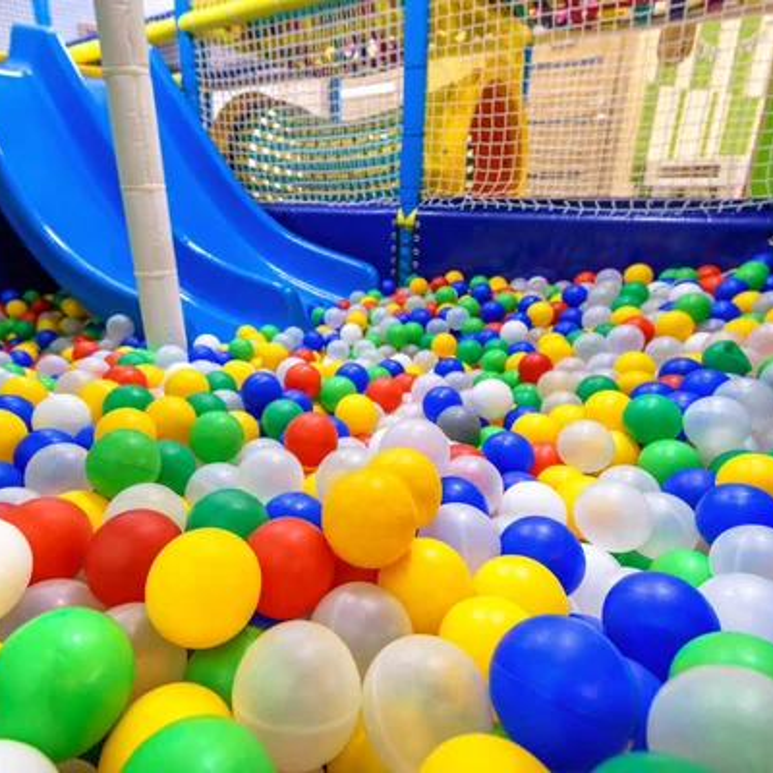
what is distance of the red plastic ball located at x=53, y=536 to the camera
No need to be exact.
Roughly 0.48m.
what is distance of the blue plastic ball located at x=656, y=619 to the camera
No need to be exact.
Roughly 0.42m.
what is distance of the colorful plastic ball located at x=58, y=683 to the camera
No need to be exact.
Roughly 0.35m.
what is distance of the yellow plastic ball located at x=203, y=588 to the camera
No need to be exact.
Roughly 0.39m.
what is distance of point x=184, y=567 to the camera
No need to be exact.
Roughly 0.40m.
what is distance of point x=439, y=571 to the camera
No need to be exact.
Roughly 0.46m.
